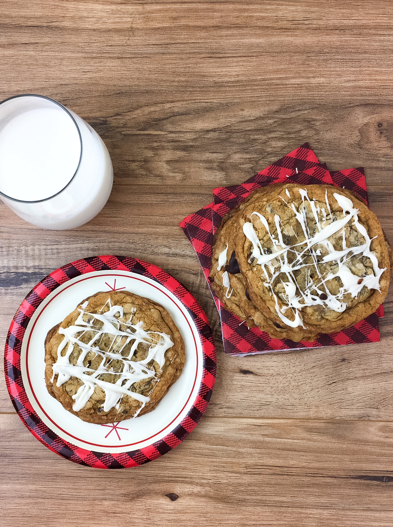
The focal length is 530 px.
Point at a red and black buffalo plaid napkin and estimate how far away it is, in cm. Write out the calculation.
Position in the image: (238, 193)
Opposite edges: (273, 163), (276, 350)
Size in the image = √((276 - 273)² + (350 - 163)²) = 187 px
Actual size ≈ 16.2 cm
Distance from the camera = focal length × actual size / size in the image = 530 × 16.2 / 187 = 45.9 cm
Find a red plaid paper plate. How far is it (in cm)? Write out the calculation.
Position in the image: (123, 433)
Opposite edges: (53, 271), (159, 456)
Size in the image = √((159 - 53)² + (456 - 271)²) = 213 px
Actual size ≈ 18.0 cm
Distance from the camera = focal length × actual size / size in the image = 530 × 18.0 / 213 = 44.8 cm
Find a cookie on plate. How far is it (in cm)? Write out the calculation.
Position in the image: (113, 357)
Opposite edges: (48, 390), (175, 325)
Size in the image = √((175 - 48)² + (390 - 325)²) = 143 px
Actual size ≈ 11.6 cm
Distance from the camera = focal length × actual size / size in the image = 530 × 11.6 / 143 = 43.0 cm
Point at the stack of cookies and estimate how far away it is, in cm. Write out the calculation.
Position in the image: (301, 261)
Opposite edges: (212, 260), (391, 261)
Size in the image = √((391 - 212)² + (261 - 260)²) = 179 px
Actual size ≈ 13.4 cm
Distance from the camera = focal length × actual size / size in the image = 530 × 13.4 / 179 = 39.7 cm
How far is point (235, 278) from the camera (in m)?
0.413
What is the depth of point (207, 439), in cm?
47.0
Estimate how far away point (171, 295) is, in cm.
45.2
